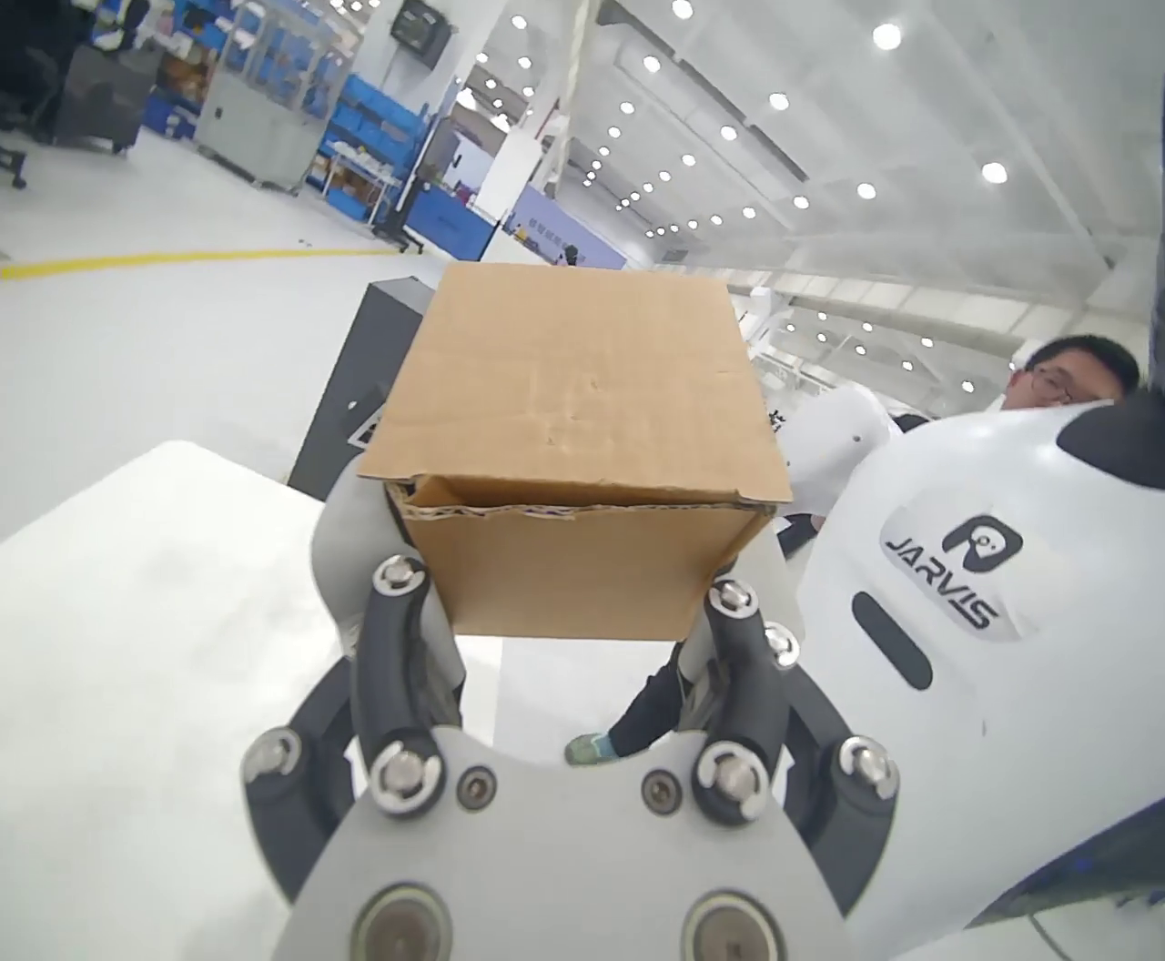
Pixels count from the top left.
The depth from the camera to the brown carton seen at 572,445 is 83 millimeters.
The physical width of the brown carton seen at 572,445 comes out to 78 millimeters.
